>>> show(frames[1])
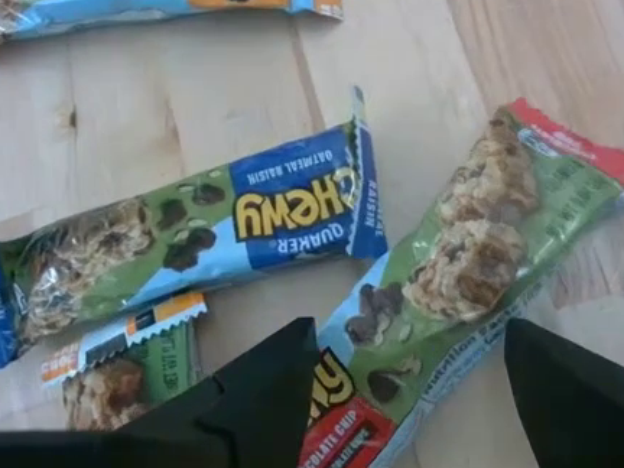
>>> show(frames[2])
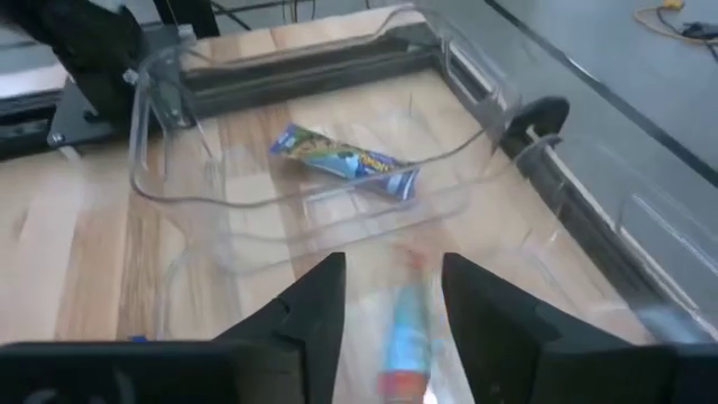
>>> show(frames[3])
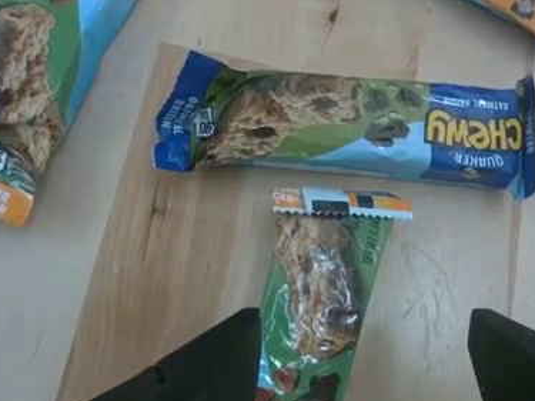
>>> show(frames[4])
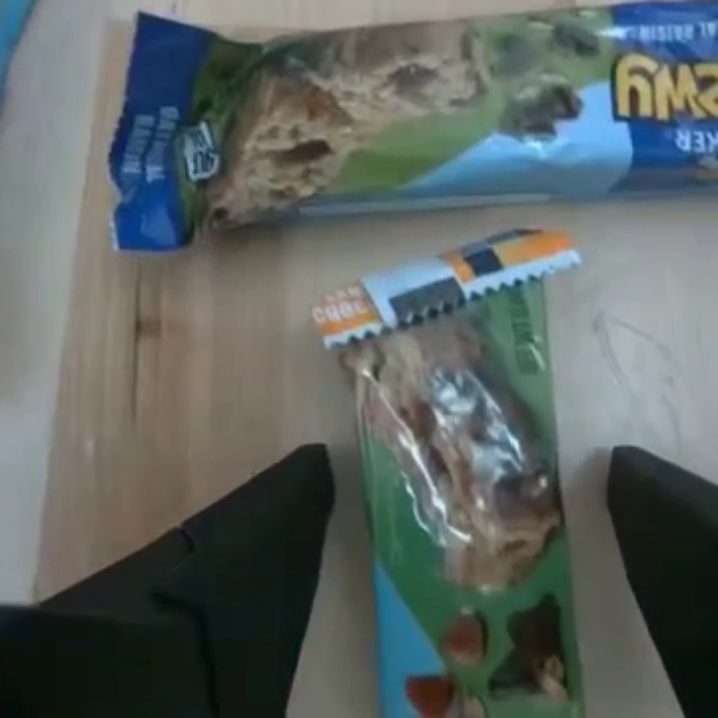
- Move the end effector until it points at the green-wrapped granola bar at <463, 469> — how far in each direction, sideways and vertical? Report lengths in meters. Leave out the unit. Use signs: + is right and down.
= [-0.002, -0.007]
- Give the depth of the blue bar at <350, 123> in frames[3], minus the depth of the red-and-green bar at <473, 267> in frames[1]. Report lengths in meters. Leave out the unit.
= 0.038
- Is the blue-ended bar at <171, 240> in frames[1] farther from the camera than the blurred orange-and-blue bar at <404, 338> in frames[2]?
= No
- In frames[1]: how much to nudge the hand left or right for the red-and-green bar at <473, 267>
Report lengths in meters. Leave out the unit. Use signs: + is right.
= 0.013
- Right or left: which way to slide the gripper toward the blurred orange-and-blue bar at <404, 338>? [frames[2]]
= right
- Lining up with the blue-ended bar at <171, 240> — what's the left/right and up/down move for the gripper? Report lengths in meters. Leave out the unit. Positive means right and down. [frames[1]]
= [-0.061, -0.018]
